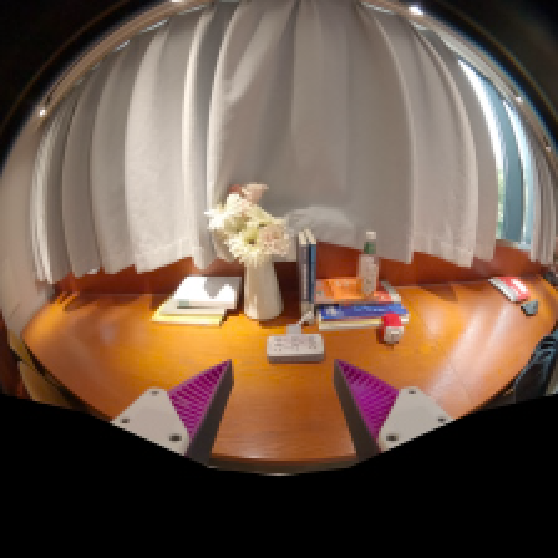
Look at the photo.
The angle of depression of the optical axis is 27 degrees.
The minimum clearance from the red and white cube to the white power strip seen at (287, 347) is 16.9 cm.
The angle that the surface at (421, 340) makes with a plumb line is 90 degrees.
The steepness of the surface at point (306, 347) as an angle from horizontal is 4 degrees.
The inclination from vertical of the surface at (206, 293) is 80 degrees.
